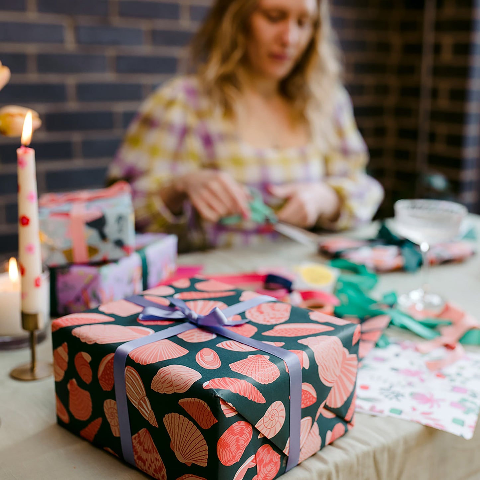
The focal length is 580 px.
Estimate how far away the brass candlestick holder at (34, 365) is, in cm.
78.1
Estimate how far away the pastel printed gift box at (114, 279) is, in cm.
92.8
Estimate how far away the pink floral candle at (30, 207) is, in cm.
70.7
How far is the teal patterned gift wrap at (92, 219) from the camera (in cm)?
92.3
